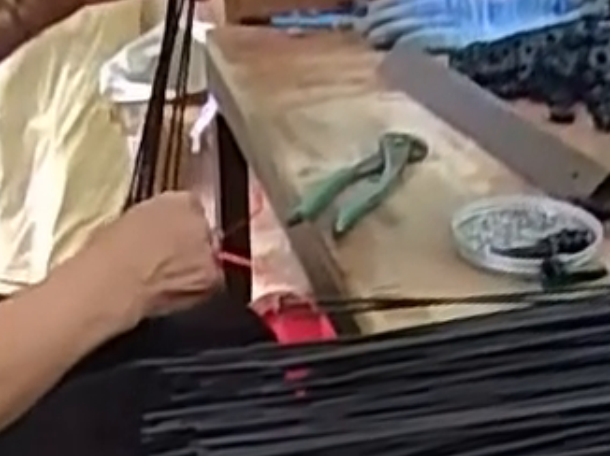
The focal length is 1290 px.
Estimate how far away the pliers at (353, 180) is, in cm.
88.3
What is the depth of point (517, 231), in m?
0.79
